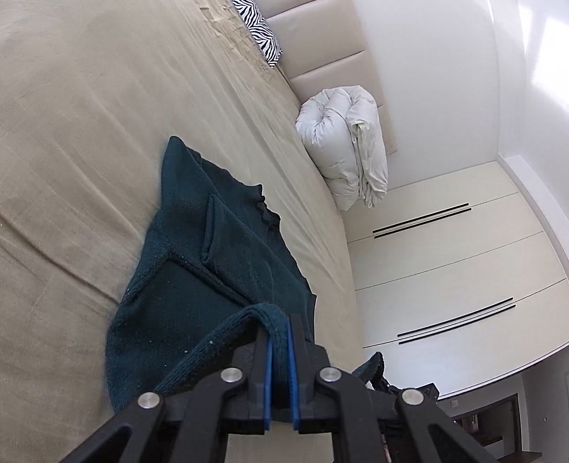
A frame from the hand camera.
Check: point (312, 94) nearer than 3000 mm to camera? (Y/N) Y.
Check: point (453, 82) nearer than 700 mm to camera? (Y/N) N.
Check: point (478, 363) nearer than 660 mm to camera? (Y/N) N.
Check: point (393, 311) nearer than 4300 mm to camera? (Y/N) Y.
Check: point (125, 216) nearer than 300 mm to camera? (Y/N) Y.
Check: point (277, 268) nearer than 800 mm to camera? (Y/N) Y.
